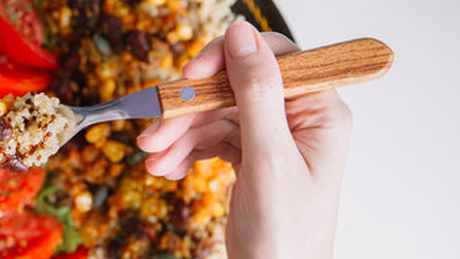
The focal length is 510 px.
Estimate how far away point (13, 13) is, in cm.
32.1
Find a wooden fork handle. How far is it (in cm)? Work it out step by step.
Pixel: (294, 75)
Edge pixels: (161, 102), (391, 54)
Size in the image = sqrt((391 - 161)^2 + (102 - 54)^2) = 235 px
Actual size ≈ 9.8 cm
Distance from the camera = focal length * actual size / size in the image = 510 * 9.8 / 235 = 21.3 cm
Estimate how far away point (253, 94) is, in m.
0.21
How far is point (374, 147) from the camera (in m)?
0.33
